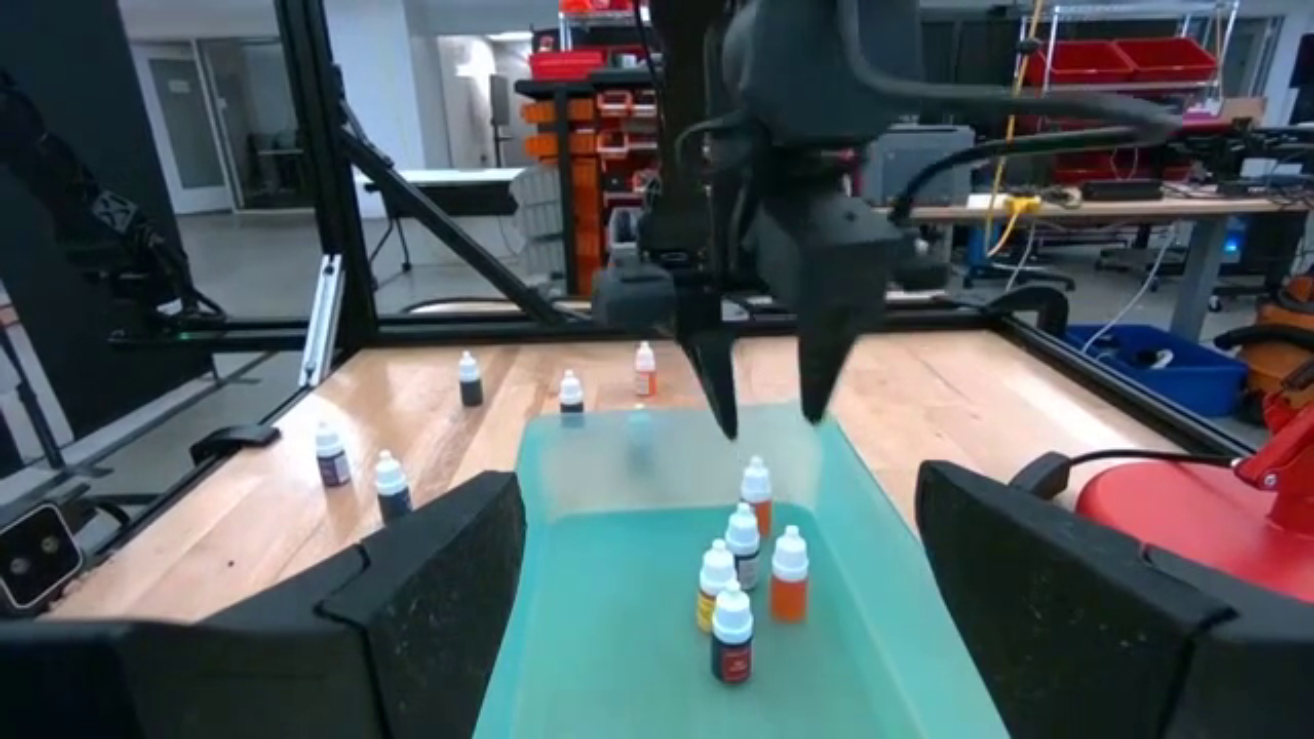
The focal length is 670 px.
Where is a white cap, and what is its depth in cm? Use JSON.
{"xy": [754, 489], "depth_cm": 38.5}
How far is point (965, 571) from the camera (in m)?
0.091
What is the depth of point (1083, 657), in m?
0.070
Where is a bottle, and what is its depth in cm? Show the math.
Location: (791, 547)
Opposite edges: (787, 621), (792, 527)
Apparent size = sqrt((792 - 787)^2 + (621 - 527)^2) = 94 px
Real size: about 4.8 cm
Distance = focal length * real size / apparent size = 670 * 4.8 / 94 = 34.2 cm
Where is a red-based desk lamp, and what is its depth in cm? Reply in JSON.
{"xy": [1220, 510], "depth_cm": 35.3}
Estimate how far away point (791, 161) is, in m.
0.290
